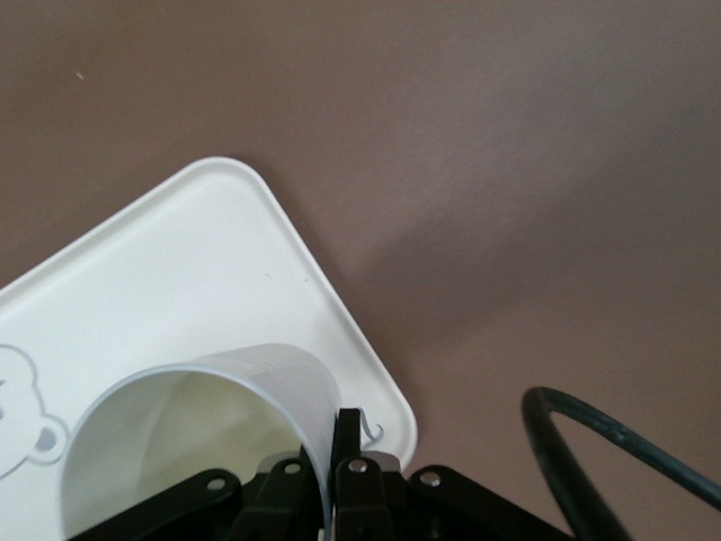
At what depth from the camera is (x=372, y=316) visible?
0.270 metres

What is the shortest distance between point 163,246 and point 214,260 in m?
0.032

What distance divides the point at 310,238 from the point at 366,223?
36mm

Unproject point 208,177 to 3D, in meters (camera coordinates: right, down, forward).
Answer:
(-0.093, -0.057, 0.261)

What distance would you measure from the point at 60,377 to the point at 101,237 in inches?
3.63

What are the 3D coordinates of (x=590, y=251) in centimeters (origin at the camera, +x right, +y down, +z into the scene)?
(14.1, -1.3, 26.9)

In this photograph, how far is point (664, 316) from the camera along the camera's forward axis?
27.0 cm

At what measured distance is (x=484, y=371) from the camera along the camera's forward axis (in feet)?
0.892

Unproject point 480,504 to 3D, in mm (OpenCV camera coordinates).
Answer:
(27, 53, 99)

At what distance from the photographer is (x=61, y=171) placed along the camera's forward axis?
0.267 metres

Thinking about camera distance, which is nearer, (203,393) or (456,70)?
(203,393)

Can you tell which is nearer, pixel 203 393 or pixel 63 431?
pixel 203 393

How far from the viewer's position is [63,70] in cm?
26.4

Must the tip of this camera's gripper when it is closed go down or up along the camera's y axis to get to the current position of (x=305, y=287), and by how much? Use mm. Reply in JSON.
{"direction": "up", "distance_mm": 50}

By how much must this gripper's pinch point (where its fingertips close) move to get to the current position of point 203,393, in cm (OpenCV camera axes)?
(-5.7, -0.8, 2.0)

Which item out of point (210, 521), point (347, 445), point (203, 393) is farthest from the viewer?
point (203, 393)

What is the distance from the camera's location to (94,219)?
0.268 metres

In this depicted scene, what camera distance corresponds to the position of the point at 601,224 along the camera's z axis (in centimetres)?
26.8

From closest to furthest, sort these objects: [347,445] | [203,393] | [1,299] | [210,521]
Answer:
[210,521] → [347,445] → [203,393] → [1,299]

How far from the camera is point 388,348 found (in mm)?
271

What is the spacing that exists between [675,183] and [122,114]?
34.4cm

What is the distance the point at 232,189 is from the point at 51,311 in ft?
0.445

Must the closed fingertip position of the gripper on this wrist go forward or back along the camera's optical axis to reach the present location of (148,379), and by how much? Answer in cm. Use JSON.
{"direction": "back", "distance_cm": 1.9}

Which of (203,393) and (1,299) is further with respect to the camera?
(1,299)

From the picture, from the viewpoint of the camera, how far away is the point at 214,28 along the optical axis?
10.39 inches

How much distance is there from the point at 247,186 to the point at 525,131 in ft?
0.568

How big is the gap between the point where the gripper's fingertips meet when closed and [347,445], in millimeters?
33
